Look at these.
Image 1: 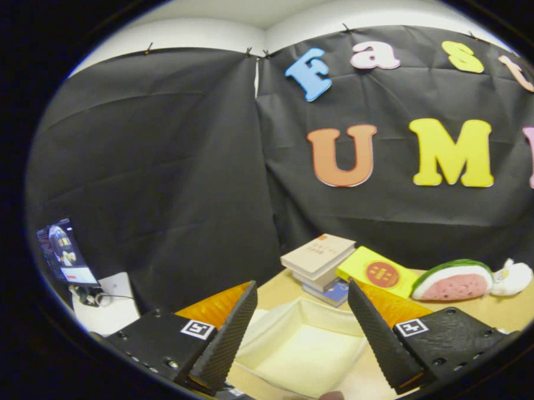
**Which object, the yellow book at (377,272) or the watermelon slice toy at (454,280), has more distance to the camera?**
the yellow book

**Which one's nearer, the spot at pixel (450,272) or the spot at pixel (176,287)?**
the spot at pixel (450,272)

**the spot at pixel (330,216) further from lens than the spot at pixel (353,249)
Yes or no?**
yes

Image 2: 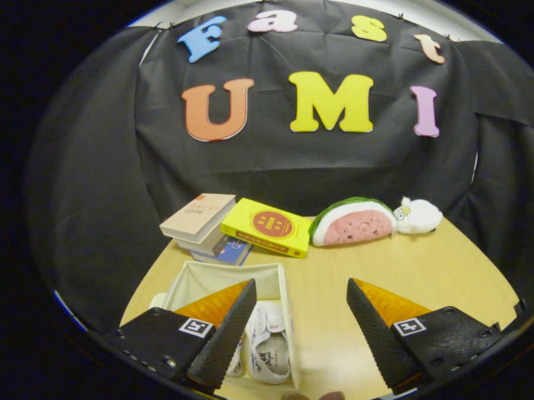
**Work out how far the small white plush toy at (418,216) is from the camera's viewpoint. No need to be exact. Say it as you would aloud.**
four hundred eighty-four millimetres

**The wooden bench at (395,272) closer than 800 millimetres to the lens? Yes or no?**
yes

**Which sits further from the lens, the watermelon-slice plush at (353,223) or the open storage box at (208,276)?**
the watermelon-slice plush

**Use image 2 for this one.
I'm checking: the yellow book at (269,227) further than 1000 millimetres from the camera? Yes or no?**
no

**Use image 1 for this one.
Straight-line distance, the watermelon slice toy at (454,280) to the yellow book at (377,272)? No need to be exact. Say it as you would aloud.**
two hundred sixty-nine millimetres

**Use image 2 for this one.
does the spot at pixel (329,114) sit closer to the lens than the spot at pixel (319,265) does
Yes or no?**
no

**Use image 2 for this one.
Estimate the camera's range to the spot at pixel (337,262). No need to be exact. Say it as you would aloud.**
four hundred ninety-five millimetres

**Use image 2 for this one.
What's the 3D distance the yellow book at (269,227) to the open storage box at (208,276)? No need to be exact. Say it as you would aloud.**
two hundred sixty-four millimetres

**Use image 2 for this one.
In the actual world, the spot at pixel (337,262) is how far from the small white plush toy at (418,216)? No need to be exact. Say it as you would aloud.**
three hundred forty-one millimetres

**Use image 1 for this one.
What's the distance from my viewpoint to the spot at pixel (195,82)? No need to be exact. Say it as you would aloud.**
seven hundred thirty-six millimetres

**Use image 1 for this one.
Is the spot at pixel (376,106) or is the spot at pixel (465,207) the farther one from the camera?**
the spot at pixel (376,106)

